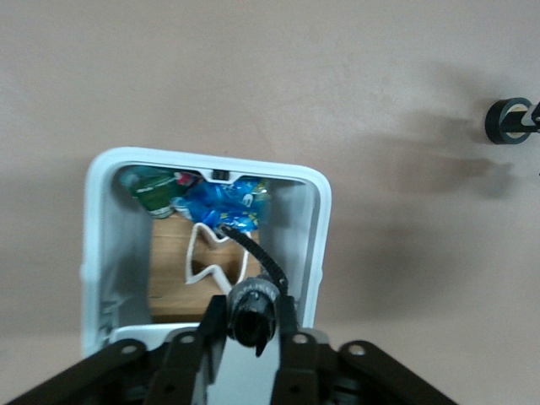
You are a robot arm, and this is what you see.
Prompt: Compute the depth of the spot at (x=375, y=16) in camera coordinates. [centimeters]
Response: 31.9 centimeters, roughly.

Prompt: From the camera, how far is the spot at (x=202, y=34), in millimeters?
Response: 285 millimeters from the camera.

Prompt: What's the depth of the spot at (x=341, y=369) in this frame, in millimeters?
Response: Around 108 millimeters.

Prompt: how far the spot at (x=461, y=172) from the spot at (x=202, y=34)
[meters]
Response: It's about 0.315 meters.

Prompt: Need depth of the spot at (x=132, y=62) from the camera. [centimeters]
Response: I'd estimate 27.6 centimeters.

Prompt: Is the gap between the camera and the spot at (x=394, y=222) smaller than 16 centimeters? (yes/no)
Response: no

